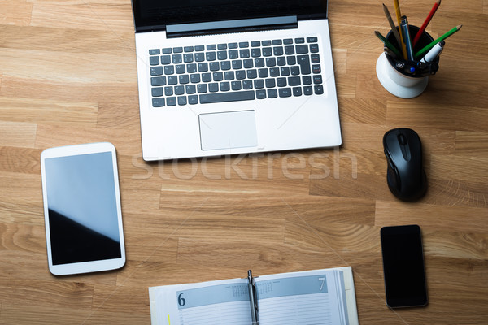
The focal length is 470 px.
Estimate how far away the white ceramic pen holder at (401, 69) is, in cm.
98.7
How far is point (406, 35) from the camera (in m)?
0.939
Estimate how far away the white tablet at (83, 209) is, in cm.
97.7
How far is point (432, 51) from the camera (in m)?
0.886
